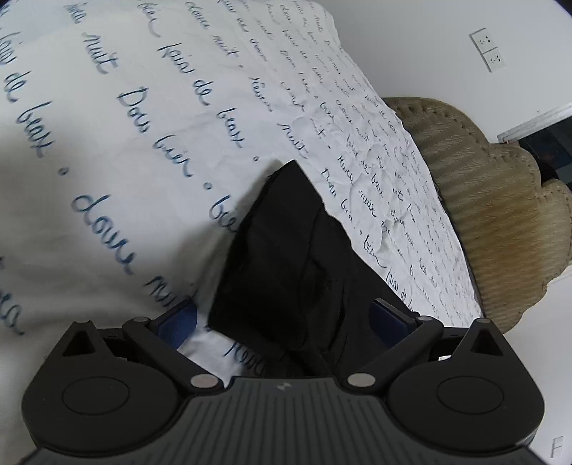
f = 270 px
Compute the depth of the white bed sheet at 107,143 in camera coordinates. Report lengths in millimeters.
Answer: 124
Tell me if point 272,440 is nearer to the camera than 19 mm. Reply YES or NO.
Answer: NO
